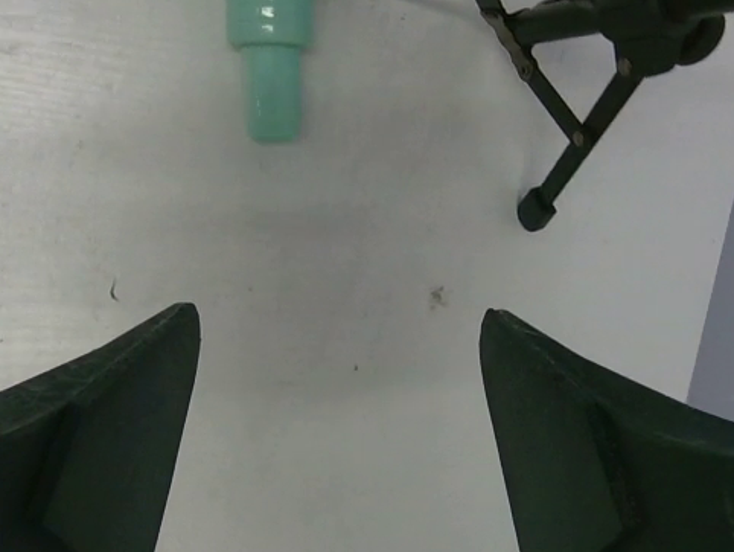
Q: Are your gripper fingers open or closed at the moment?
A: Open
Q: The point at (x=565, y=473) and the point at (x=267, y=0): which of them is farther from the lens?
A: the point at (x=267, y=0)
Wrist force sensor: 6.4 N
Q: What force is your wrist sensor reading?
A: 6.4 N
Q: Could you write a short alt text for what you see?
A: Dark gripper fingers over a pale surface near a teal cylinder and a black tripod-like stand.
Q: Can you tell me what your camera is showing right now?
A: I see a pale, slightly marked surface with part of a smooth teal cylindrical object and a black jointed stand at the top, and my two dark gripper fingers at the bottom.
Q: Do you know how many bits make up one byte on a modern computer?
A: Eight bits
